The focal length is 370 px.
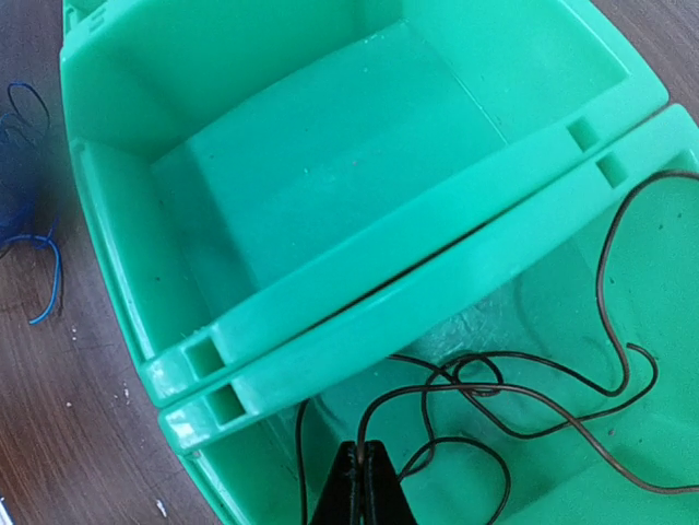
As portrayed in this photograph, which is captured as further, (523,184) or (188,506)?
(188,506)

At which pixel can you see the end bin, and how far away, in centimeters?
(471,287), 6.0 centimeters

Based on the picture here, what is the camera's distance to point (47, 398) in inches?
6.06

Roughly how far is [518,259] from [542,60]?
73 mm

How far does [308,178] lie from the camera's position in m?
0.150

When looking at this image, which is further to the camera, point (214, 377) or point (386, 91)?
point (386, 91)

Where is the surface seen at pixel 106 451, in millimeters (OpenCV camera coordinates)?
(-130, 100, 146)

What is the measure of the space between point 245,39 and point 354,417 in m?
0.153

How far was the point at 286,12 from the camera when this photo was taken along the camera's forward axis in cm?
12.0

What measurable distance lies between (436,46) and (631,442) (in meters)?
0.198

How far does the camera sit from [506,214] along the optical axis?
0.203ft

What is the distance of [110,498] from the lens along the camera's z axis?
0.142 metres

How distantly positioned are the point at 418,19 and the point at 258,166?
0.100m

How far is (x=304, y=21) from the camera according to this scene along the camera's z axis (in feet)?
0.424

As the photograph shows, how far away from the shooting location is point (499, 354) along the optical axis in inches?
5.21

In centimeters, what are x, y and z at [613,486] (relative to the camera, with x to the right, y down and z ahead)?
(11.5, 10.0, 11.5)

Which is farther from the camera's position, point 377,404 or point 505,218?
point 377,404

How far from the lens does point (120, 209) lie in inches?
4.69

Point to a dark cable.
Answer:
(524, 405)
